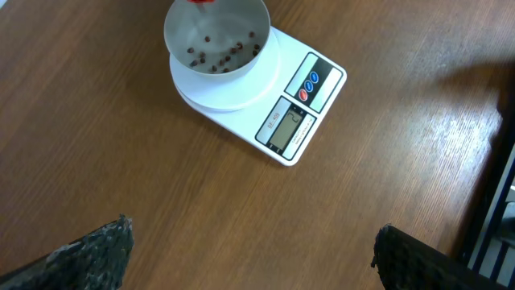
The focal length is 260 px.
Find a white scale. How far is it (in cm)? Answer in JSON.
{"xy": [269, 105], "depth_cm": 33.8}
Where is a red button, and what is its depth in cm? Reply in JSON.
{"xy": [302, 93], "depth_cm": 34.3}
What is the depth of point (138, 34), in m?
0.39
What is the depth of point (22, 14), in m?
0.41
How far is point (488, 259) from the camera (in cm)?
30.6
